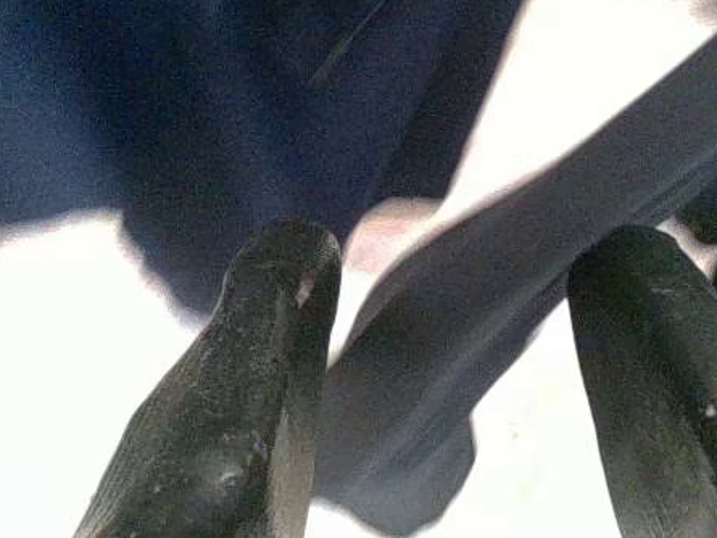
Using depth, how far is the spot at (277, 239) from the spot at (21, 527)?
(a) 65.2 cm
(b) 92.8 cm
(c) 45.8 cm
(a)
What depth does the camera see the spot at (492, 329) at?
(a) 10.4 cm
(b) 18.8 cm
(a)
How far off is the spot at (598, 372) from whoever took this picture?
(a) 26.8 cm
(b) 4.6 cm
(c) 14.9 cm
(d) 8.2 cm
(d)
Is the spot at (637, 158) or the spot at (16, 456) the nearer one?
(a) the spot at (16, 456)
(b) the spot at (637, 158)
(b)
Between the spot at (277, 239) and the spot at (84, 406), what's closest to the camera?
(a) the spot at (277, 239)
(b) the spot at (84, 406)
(a)
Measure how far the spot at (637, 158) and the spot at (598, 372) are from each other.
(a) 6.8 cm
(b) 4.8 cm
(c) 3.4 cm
(c)
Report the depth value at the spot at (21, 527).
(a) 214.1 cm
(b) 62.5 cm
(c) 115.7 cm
(b)
